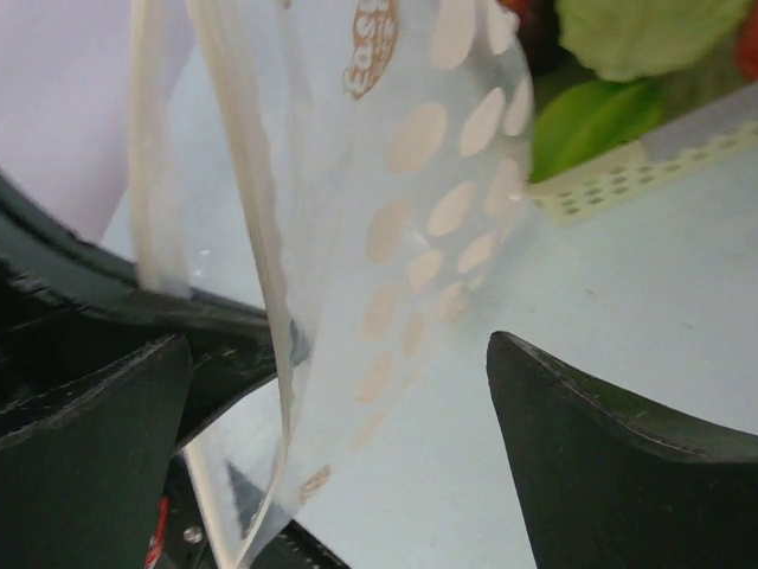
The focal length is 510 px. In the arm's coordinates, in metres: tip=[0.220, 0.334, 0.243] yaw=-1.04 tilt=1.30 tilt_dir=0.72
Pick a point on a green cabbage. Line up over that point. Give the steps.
Green cabbage: pixel (633, 38)
Going straight down, the gripper lands at: (537, 417)
Offset right in the image ≈ 0.096 m
Offset up in the image ≈ 0.187 m
Image right, in the arm's axes = (cos(yaw), sin(yaw)) = (cos(-1.04), sin(-1.04)) = (0.506, -0.862)
Image up, in the arm's axes = (-sin(yaw), cos(yaw)) = (0.862, 0.506)
Move = offset right × image right + offset up × image up = 0.096 × (0.506, -0.862) + 0.187 × (0.862, 0.506) = (0.210, 0.012) m
Target = tip + move = (0.220, 0.334) + (0.210, 0.012) = (0.430, 0.346) m
Length of the move = √(0.210² + 0.012²) = 0.210 m
Already lined up (within 0.02 m)? 0.210 ≥ 0.02, so no
